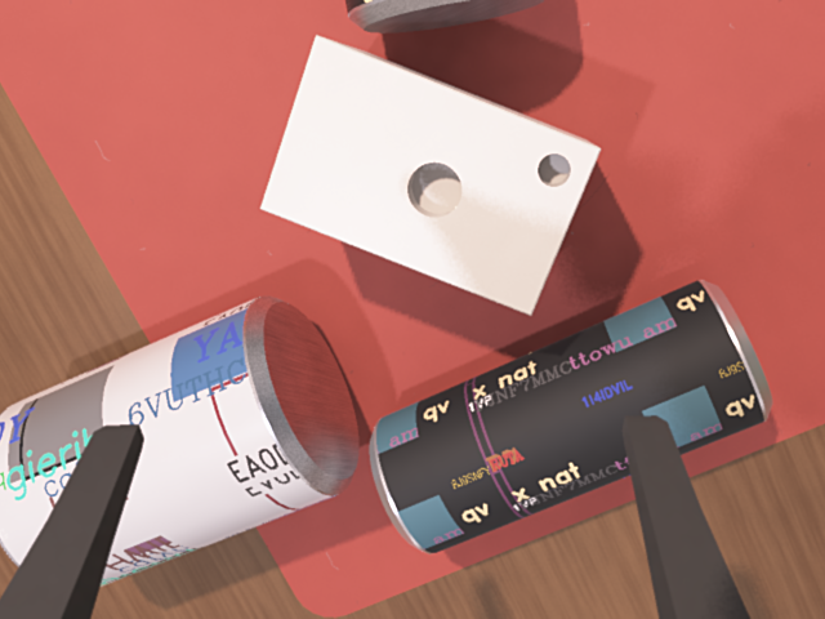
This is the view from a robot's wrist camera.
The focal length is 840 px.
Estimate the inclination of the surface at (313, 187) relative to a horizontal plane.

0 deg

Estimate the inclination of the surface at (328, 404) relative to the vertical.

0 deg

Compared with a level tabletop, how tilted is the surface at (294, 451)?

47 deg

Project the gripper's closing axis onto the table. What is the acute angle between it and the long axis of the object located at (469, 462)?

25 deg

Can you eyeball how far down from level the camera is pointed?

74 deg

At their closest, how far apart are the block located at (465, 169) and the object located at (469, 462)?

0.9 in

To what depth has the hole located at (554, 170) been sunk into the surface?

0.4 in

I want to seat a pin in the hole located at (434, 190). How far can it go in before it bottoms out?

0.4 in

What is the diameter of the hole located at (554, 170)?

0.4 in

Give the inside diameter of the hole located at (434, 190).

0.6 in

